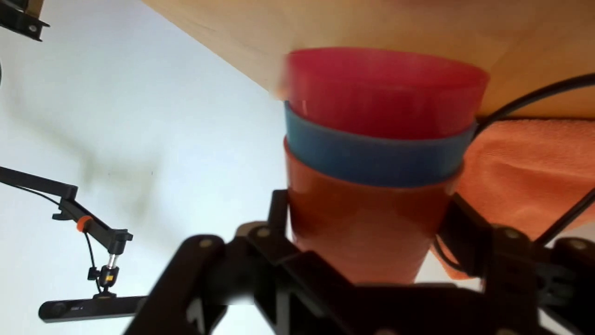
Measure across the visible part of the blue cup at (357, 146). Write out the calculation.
Actual size ≈ 6.4 cm
Opposite edges: (286, 137), (462, 161)
Apparent size = √((462 − 286)² + (161 − 137)²) = 178 px
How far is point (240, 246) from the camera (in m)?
0.12
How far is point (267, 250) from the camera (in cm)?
10.9
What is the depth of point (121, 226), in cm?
78.9
